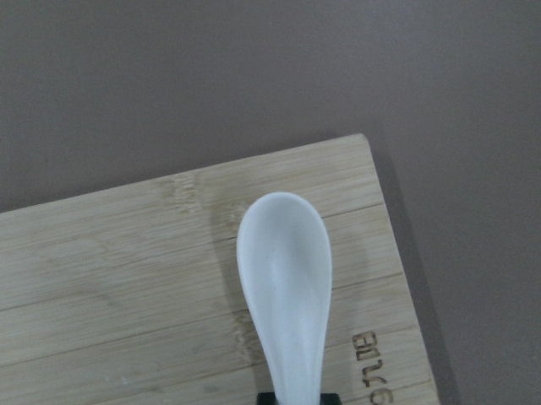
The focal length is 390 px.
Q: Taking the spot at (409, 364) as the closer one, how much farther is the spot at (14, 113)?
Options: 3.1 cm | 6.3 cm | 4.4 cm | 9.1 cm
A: 3.1 cm
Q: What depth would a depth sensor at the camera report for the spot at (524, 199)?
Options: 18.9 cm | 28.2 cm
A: 18.9 cm
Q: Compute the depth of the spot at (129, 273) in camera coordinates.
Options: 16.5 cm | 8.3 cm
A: 16.5 cm
